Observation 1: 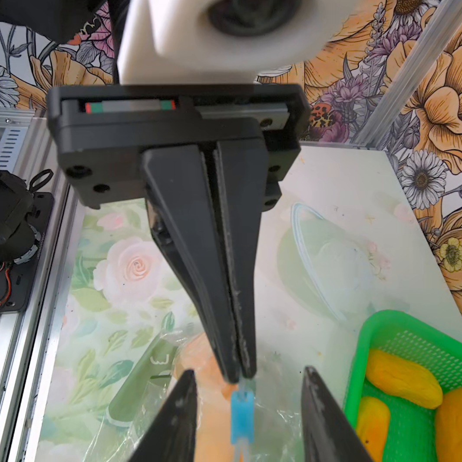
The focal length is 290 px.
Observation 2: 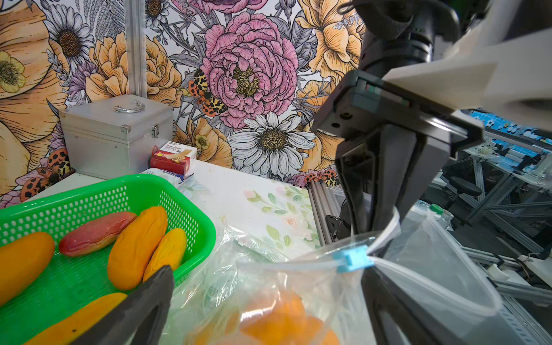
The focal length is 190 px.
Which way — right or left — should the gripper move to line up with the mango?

left

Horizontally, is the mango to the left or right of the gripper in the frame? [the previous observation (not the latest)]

right

